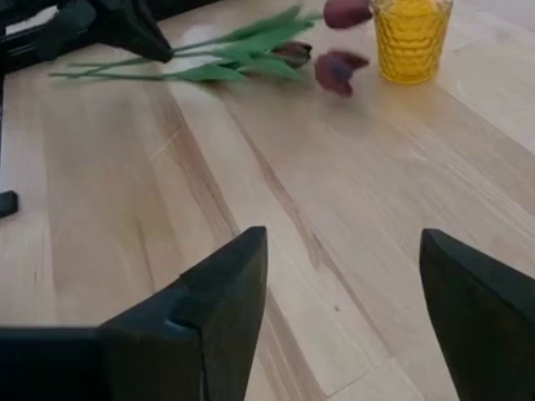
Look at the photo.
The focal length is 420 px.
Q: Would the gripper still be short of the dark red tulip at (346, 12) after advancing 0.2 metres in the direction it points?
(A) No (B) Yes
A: B
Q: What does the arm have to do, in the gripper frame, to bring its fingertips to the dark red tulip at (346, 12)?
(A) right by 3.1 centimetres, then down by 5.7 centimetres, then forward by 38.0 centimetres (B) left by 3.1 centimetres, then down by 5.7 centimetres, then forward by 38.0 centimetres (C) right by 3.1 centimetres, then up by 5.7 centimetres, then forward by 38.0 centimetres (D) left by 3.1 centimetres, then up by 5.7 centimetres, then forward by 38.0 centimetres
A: C
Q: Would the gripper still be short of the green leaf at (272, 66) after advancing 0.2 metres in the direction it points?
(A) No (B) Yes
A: B
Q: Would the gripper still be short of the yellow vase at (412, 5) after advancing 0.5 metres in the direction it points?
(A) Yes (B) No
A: B
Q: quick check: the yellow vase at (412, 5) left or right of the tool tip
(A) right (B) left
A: A
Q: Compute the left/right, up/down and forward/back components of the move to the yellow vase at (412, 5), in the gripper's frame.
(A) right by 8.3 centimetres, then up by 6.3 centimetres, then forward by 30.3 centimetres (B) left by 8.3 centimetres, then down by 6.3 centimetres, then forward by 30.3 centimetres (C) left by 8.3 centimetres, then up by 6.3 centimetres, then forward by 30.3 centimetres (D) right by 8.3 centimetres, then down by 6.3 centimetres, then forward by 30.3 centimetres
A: A
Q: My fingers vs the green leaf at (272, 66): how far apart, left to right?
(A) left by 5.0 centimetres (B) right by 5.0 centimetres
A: A
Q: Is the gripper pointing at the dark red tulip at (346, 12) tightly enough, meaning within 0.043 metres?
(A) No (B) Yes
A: A
